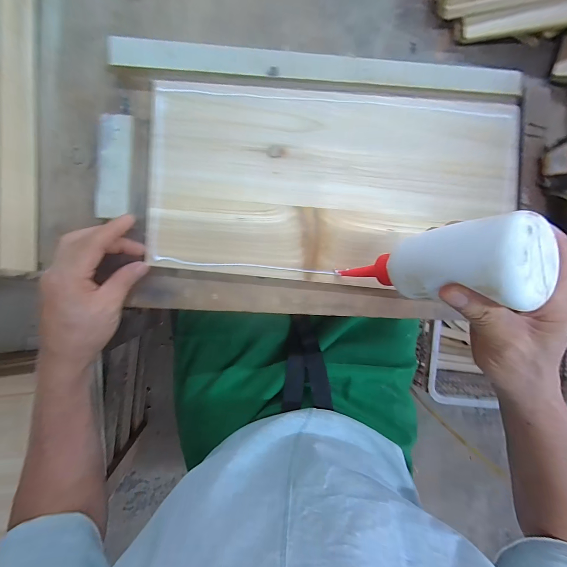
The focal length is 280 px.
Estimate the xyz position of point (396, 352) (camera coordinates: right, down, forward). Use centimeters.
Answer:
(17.6, 10.7, 44.3)

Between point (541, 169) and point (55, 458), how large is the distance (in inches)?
23.61

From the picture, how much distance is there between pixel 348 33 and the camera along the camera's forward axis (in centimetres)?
33.5

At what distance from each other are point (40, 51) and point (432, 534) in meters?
0.57

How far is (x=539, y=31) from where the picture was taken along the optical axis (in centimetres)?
34.4

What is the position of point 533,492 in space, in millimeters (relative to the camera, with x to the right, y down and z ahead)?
(224, 187, 255)

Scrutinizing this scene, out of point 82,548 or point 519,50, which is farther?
point 519,50

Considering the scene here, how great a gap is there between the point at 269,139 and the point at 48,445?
0.37 metres

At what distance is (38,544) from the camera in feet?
0.77

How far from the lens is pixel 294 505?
8.26 inches

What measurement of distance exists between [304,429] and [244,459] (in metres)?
0.08

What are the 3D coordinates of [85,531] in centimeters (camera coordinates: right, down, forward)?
(-17.7, 22.2, 25.5)

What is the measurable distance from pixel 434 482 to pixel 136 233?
4.505 ft

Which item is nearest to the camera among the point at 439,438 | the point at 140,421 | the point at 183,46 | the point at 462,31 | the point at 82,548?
the point at 82,548

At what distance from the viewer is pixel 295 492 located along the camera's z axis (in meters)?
0.22

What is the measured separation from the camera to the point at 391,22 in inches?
13.47

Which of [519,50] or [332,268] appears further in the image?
[519,50]

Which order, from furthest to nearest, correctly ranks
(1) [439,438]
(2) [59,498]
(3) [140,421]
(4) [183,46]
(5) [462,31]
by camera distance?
(1) [439,438]
(3) [140,421]
(5) [462,31]
(4) [183,46]
(2) [59,498]

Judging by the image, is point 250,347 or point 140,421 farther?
point 140,421

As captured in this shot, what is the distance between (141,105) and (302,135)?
0.587ft

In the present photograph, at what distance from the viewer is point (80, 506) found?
27.9 centimetres

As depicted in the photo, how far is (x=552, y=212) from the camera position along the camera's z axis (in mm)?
355

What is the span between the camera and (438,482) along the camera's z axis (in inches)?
43.20
